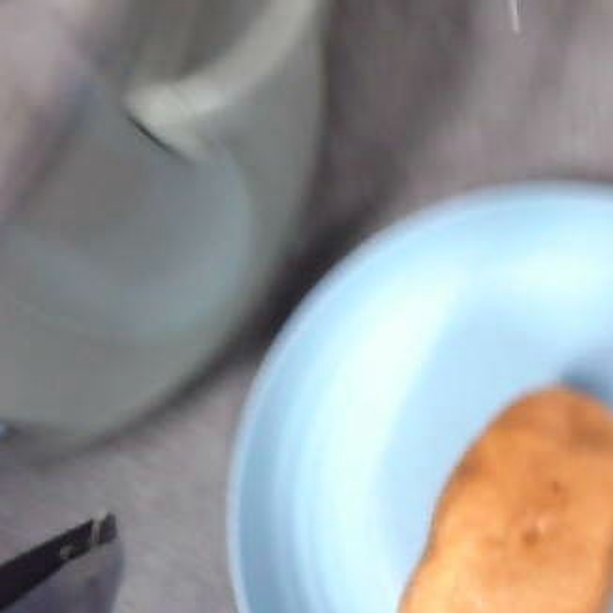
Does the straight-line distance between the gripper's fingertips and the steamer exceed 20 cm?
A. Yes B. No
B.
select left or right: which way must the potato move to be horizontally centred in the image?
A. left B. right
A.
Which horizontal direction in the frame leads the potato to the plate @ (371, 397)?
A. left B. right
A.
